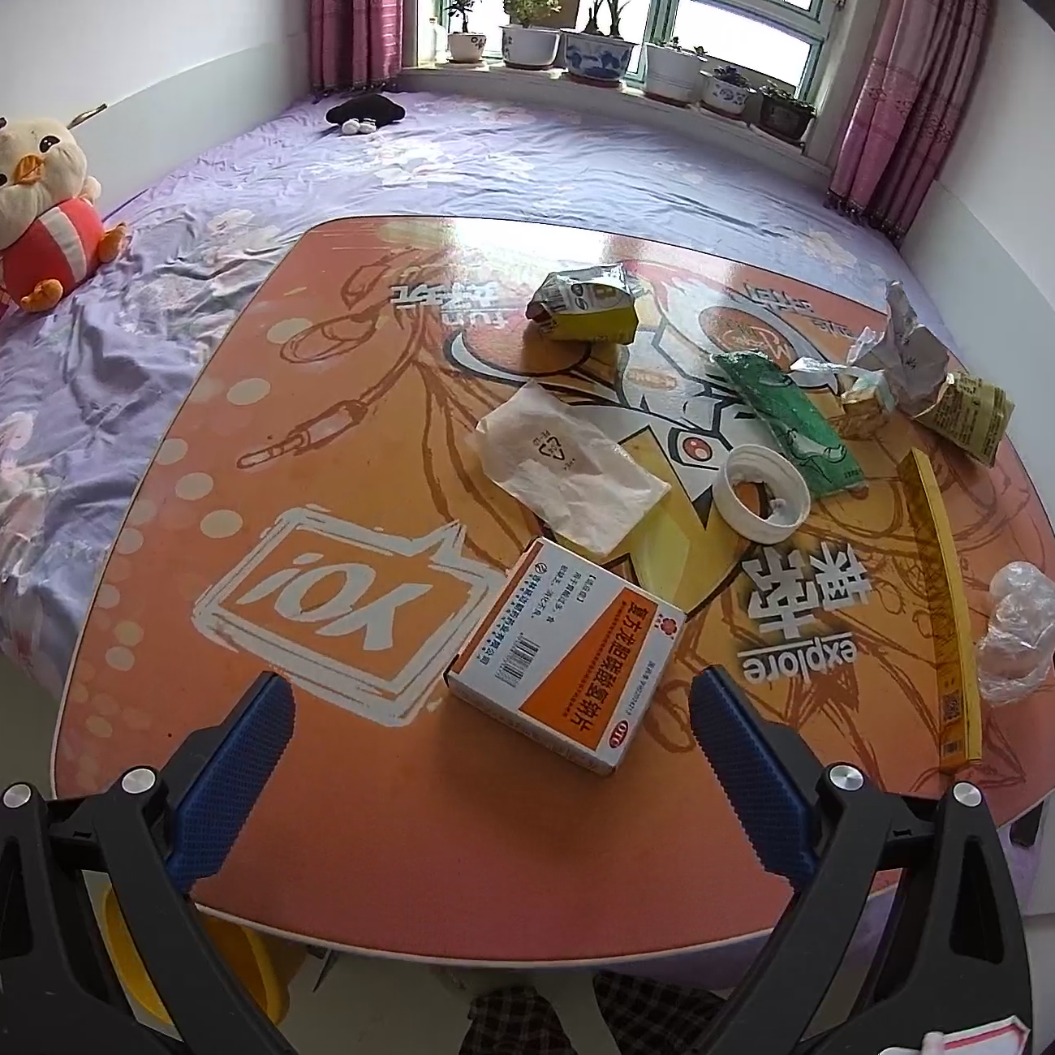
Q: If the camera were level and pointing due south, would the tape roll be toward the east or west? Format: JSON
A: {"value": "west"}
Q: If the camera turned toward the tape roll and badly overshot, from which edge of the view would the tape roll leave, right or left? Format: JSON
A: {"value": "left"}
